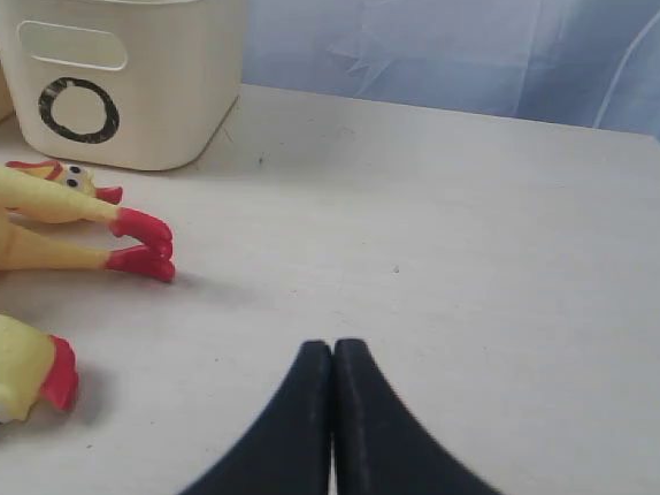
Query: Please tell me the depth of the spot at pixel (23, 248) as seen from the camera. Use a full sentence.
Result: In this image, the depth of the spot at pixel (23, 248) is roughly 369 mm.
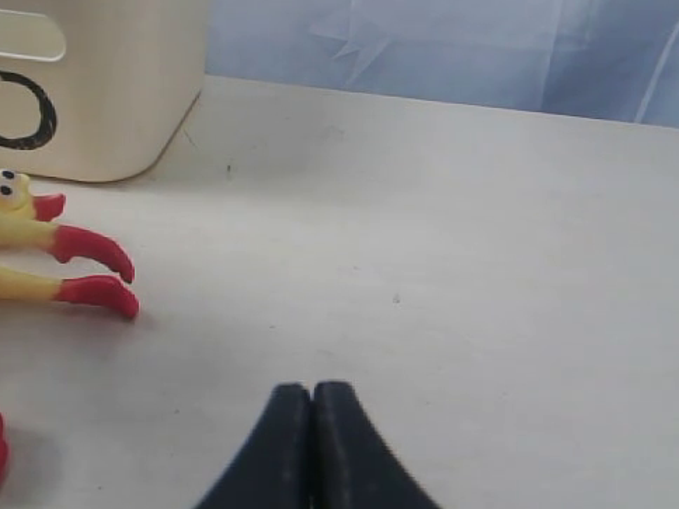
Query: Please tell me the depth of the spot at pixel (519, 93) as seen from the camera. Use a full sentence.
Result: In this image, the depth of the spot at pixel (519, 93) is roughly 786 mm.
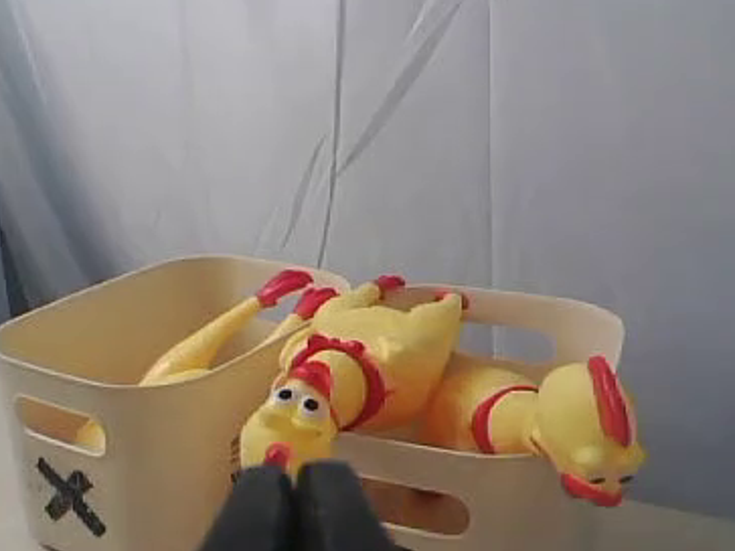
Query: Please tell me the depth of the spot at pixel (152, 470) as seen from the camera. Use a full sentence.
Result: In this image, the depth of the spot at pixel (152, 470) is roughly 589 mm.
